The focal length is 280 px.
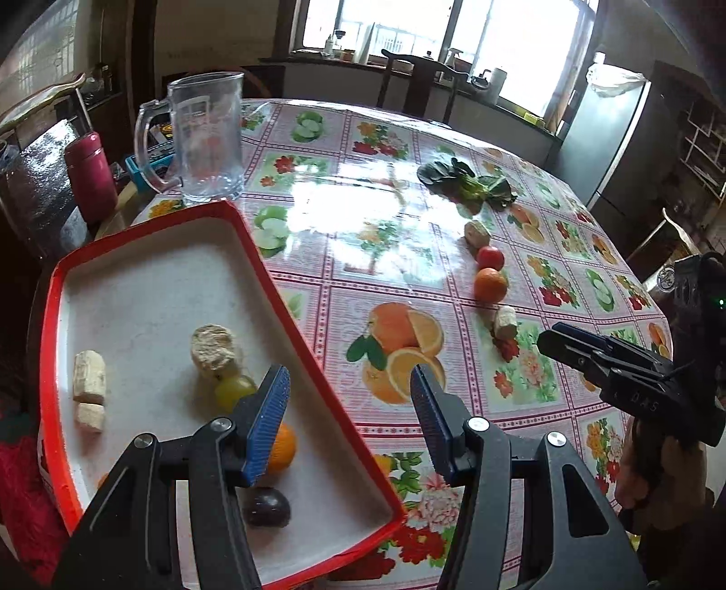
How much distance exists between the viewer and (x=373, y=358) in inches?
8.08

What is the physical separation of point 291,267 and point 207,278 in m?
0.077

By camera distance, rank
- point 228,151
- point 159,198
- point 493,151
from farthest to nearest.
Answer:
point 493,151 > point 159,198 > point 228,151

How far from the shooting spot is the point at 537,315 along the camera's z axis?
0.267 meters

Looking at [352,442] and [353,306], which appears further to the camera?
[353,306]

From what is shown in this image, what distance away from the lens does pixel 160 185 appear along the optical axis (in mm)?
231

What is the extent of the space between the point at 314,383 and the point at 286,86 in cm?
165.4

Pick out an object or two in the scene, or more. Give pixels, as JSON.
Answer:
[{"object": "tray", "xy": [291, 313]}]

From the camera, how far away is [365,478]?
14.4cm

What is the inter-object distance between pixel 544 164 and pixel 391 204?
1.838m

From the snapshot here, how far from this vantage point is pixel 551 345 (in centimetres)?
15.4

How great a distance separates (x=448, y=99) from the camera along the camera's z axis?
3.850ft

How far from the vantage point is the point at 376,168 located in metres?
0.382

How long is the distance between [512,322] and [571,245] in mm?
331

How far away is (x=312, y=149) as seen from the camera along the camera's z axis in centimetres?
37.9

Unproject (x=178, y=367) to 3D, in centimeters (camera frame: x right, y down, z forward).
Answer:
(-12.2, 5.0, 16.8)

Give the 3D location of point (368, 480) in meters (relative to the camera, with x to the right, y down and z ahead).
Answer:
(0.012, 0.111, 0.143)

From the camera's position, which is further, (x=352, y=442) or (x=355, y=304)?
(x=355, y=304)
